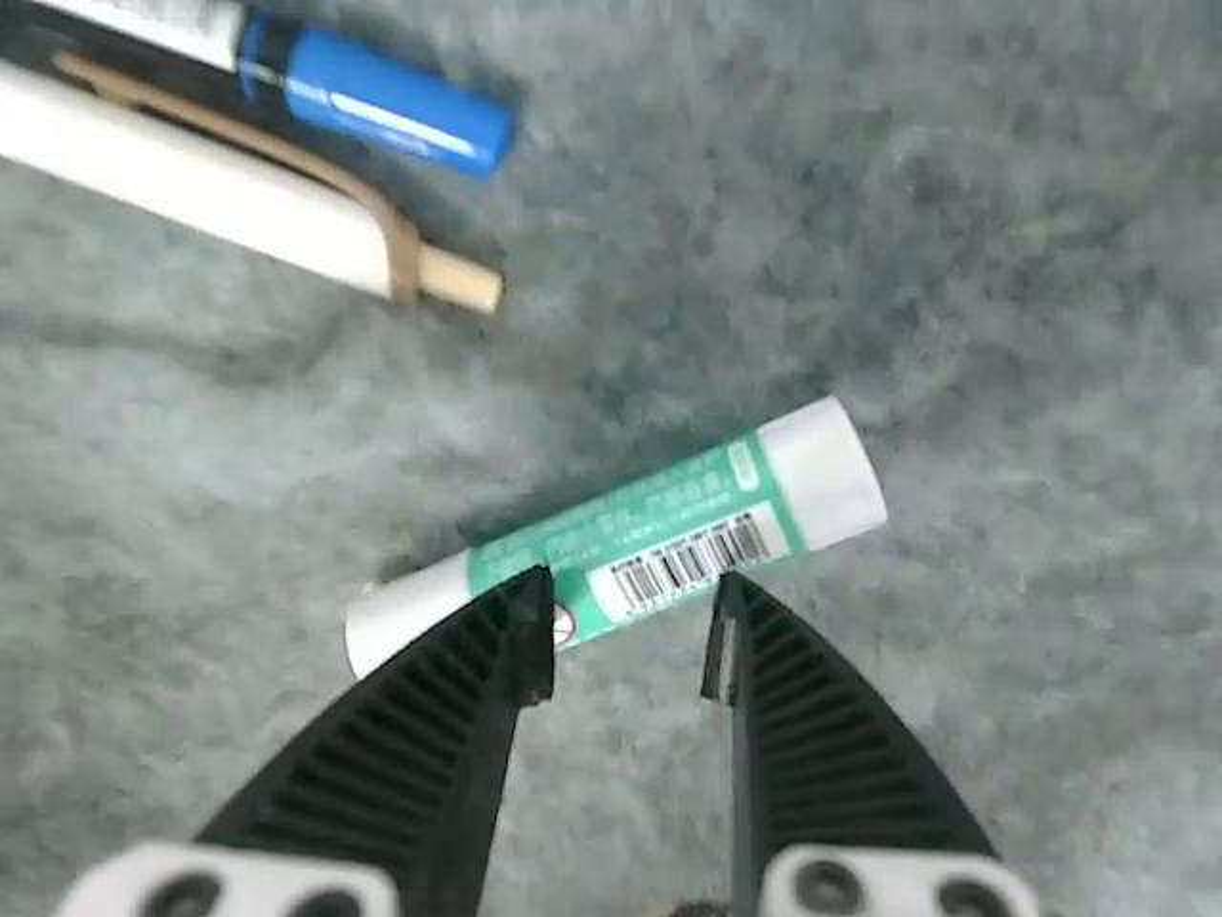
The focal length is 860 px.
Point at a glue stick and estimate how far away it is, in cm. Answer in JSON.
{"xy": [640, 541], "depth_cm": 11.7}
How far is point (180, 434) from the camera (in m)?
0.131
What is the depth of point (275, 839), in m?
0.080
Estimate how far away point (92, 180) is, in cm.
10.6
